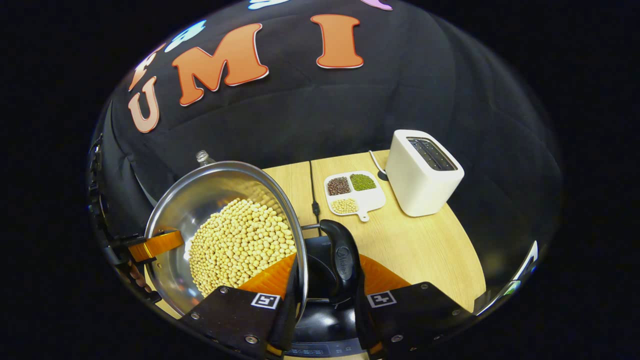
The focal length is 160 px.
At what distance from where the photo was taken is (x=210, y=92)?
1.224 ft

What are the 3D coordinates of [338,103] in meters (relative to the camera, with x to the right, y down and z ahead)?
(0.061, -0.317, 0.494)

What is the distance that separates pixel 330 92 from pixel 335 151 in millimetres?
286

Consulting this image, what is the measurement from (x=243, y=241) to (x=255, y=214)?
44 mm

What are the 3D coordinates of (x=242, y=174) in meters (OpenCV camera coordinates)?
(-0.093, -0.013, 0.173)

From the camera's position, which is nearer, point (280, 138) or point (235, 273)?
point (235, 273)

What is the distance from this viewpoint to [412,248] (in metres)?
0.290

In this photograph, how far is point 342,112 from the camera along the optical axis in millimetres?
524

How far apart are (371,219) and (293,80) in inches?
20.41

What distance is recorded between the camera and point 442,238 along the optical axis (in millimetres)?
287

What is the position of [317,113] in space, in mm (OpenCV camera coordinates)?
(-13, -282, 520)

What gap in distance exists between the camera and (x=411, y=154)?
30.4cm

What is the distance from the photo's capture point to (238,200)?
0.214 meters

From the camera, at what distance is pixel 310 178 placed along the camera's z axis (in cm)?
52.2

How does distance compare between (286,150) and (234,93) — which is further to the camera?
(286,150)

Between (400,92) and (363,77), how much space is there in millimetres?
162

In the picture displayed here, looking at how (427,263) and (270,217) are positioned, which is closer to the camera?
(270,217)

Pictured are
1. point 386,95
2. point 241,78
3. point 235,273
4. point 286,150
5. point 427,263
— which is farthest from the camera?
point 286,150

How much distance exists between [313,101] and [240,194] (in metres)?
0.440

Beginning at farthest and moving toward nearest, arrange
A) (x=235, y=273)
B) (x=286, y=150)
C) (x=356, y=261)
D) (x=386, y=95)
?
1. (x=286, y=150)
2. (x=386, y=95)
3. (x=235, y=273)
4. (x=356, y=261)

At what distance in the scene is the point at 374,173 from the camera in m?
0.495

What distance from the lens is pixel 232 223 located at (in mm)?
191

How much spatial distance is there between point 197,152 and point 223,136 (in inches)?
7.20
